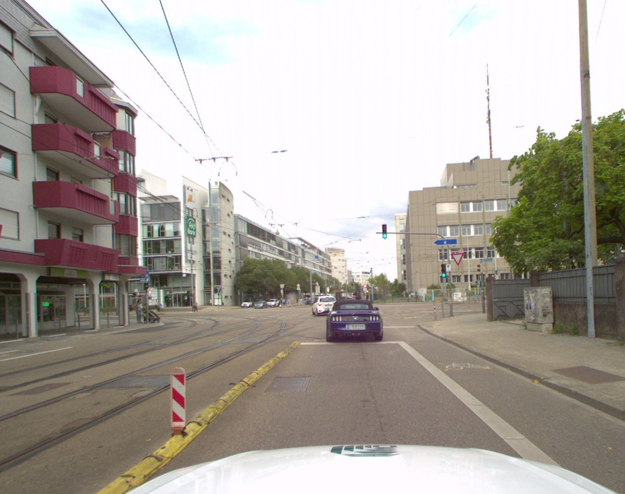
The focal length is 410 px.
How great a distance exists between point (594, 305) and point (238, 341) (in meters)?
11.3

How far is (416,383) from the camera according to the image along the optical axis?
6530mm

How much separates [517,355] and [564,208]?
555 inches

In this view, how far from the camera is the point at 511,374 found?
691 cm

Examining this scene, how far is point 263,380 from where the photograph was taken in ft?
24.3

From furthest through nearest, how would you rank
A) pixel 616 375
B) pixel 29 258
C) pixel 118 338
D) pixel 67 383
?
pixel 29 258
pixel 118 338
pixel 67 383
pixel 616 375

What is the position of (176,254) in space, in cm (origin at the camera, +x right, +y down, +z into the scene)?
(-2502, 184, 8071)

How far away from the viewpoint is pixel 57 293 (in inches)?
1118

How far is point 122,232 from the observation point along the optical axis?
2833 cm

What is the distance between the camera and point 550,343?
9.26 meters

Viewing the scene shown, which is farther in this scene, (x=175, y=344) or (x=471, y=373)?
(x=175, y=344)

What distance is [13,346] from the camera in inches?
700

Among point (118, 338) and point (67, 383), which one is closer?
point (67, 383)

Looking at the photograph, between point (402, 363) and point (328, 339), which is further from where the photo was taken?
point (328, 339)

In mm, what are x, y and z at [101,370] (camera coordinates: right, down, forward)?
(-4648, 2781, 9457)

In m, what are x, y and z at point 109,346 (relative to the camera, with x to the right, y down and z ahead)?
(-7.24, 3.63, 15.37)

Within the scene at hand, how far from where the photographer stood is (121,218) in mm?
28479

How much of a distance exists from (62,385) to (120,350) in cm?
650

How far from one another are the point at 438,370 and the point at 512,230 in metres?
14.4

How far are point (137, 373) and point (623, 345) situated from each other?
10420 millimetres

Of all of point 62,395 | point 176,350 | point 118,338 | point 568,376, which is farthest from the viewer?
point 118,338

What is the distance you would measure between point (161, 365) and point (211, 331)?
10.4 m

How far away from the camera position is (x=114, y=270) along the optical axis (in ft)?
83.6
